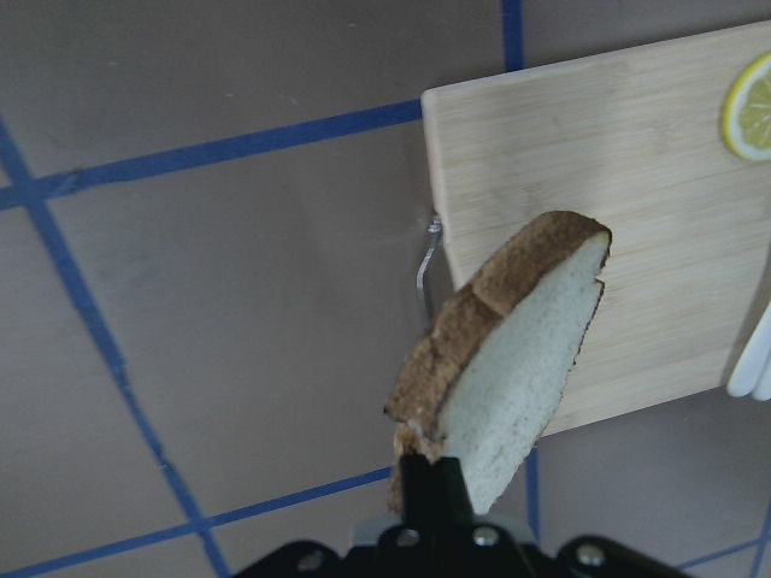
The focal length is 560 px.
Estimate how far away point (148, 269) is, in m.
0.282
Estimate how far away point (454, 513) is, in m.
0.125
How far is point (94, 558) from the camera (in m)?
0.367
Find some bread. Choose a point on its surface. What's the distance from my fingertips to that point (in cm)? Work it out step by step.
Where the fingertips would meet: at (429, 490), depth ≈ 16.0 cm
Bread: at (480, 384), depth ≈ 16.3 cm
Ahead = object depth - fingertip depth = 16.3 - 16.0 = 0.3 cm
Right of the fingertips ≈ 1.5 cm
Down from the fingertips ≈ -3.0 cm
Straight-line distance = √(ahead² + right² + down²) = √(0.3² + 1.5² + (-3.0)²) = 3.4 cm
